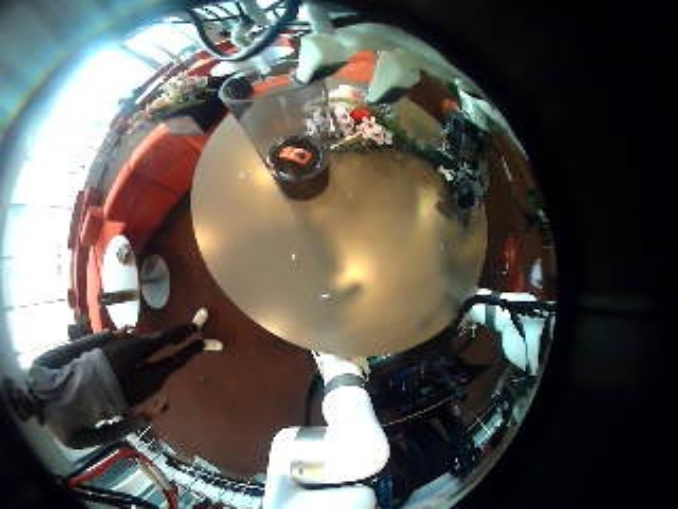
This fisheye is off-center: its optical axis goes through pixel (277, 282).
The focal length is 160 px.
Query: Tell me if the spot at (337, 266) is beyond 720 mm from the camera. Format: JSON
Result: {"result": false}
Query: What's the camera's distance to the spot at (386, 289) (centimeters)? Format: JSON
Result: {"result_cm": 29.4}
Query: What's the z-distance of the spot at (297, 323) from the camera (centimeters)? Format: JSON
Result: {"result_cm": 34.8}
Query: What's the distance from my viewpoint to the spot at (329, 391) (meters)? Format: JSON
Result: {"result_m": 0.261}
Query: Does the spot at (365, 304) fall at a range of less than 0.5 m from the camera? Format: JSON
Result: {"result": true}
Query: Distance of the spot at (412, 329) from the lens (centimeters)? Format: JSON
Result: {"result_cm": 28.0}
